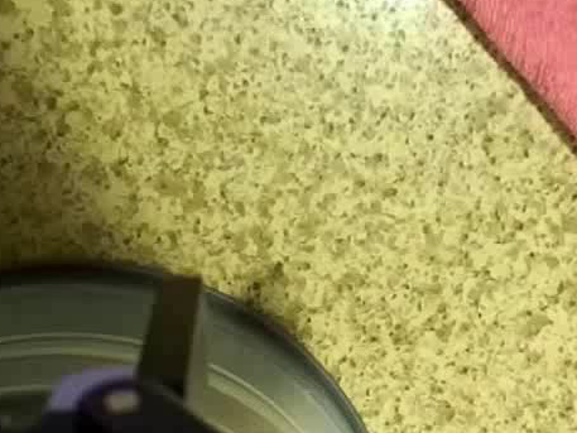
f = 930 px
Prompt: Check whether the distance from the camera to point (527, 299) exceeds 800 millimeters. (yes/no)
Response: no

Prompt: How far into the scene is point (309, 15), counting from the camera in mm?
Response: About 345 millimeters.

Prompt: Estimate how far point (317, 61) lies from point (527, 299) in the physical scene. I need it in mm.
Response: Best guess: 129 millimeters.

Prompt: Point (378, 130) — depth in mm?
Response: It's roughly 356 millimeters from the lens.

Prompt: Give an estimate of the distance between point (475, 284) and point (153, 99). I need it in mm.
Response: It comes to 146 millimeters.

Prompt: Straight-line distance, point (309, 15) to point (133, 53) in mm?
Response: That's roughly 67 millimeters.

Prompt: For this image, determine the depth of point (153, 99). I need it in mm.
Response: The depth is 343 millimeters.

